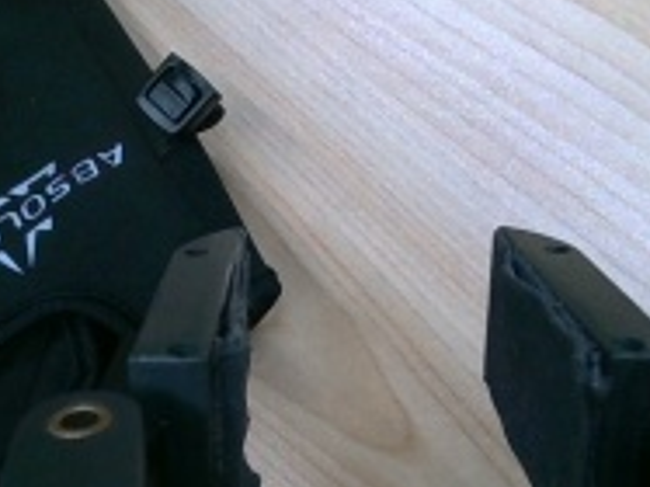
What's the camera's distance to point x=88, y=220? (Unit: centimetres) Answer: 14
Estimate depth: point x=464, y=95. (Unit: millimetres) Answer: 169
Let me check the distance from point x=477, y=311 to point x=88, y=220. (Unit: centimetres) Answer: 8
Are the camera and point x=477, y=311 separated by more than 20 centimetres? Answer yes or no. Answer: No
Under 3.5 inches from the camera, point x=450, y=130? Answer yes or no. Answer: No
